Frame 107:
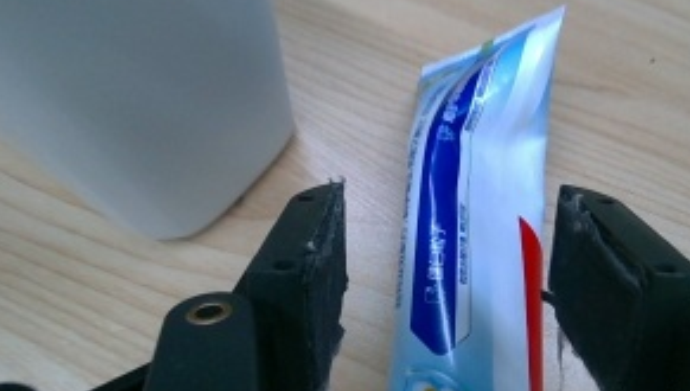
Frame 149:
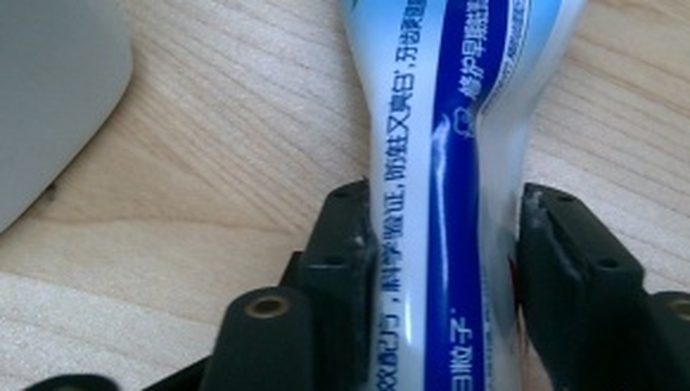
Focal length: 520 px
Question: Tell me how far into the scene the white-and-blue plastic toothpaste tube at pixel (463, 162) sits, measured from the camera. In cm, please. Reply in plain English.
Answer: Close to 8.2 centimeters.

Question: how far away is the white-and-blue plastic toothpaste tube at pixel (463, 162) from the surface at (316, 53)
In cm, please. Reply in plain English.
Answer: 5.7 centimeters or so.

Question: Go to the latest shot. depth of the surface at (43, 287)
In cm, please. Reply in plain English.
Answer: Roughly 11.3 centimeters from the viewpoint.

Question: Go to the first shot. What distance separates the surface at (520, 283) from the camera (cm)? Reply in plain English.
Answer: The depth is 12.4 centimeters.

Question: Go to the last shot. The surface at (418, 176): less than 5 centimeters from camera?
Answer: no

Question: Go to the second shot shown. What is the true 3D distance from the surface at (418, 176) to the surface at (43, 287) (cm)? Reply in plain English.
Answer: Looks like 8.2 centimeters.

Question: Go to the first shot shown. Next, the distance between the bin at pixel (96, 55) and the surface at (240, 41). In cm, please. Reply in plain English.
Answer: approx 3.8 centimeters

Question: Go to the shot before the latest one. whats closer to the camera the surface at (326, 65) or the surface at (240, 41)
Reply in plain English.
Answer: The surface at (240, 41) is closest.

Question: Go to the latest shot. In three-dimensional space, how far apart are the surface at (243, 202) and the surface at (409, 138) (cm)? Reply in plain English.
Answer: Close to 4.7 centimeters.

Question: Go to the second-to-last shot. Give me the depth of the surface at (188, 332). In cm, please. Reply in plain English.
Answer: About 6.8 centimeters.

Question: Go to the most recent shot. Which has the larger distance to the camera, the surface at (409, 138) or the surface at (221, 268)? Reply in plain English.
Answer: The surface at (221, 268) lies farther out.

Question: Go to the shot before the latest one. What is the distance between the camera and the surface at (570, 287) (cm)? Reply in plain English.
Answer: The surface at (570, 287) sits about 9.3 centimeters away.

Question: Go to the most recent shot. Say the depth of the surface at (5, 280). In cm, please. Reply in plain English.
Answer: 11.3 centimeters, roughly.

